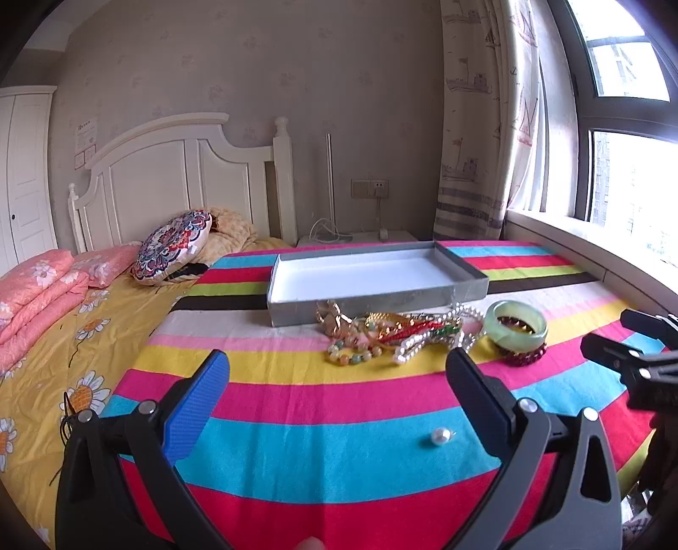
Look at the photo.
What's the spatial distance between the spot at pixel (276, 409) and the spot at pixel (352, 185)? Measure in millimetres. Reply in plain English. 1053 mm
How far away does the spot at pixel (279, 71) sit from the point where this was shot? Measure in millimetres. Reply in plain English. About 861 mm from the camera.
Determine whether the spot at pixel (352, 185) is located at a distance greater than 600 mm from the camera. yes
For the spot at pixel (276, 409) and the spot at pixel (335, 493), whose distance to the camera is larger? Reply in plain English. It would be the spot at pixel (276, 409).
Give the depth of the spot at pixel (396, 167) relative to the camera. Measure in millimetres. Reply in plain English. The spot at pixel (396, 167) sits about 1073 mm away.
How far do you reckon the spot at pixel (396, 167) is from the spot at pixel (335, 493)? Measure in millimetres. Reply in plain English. Somewhere around 1170 mm.
